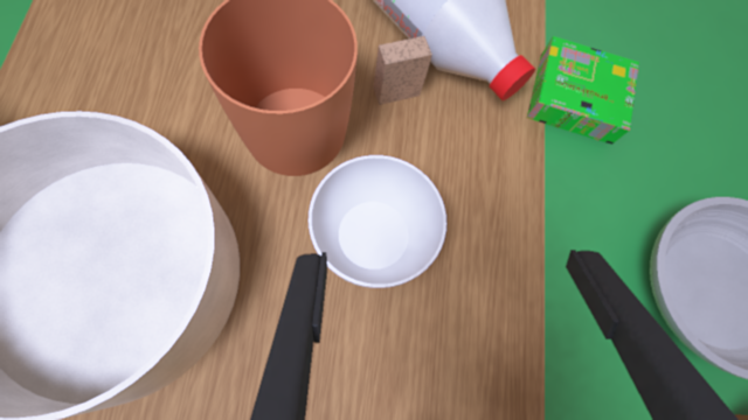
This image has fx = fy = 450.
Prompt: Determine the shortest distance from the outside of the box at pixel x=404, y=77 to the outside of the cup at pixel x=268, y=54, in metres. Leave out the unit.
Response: 0.026

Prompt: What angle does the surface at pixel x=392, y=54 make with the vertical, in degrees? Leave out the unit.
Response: 89

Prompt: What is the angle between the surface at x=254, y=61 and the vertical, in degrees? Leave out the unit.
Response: 4

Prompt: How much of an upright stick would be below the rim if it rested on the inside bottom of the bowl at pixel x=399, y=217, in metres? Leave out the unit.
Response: 0.037

